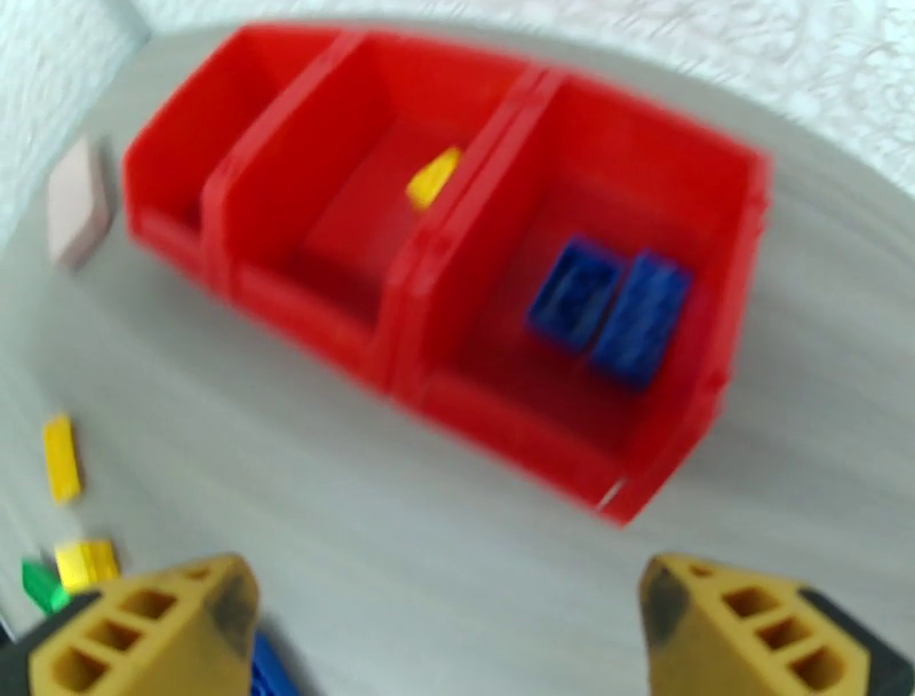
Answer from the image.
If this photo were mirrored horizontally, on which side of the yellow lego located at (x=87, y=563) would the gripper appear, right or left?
left
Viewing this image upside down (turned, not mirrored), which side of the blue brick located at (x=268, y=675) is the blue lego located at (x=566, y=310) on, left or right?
left
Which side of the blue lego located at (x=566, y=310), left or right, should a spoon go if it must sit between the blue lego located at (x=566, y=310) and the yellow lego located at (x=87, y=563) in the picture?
left
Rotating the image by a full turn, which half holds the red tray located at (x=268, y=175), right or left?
left
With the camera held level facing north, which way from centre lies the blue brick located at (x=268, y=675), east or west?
west
